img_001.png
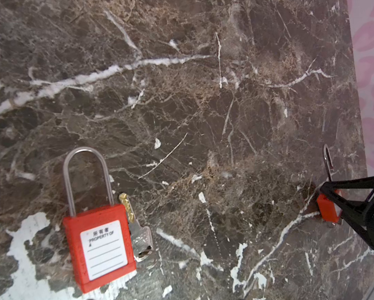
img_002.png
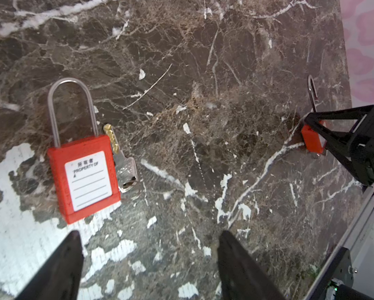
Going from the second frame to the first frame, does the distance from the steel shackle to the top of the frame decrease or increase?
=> increase
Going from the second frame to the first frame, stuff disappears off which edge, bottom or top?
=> bottom
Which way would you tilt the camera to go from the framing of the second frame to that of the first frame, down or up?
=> up
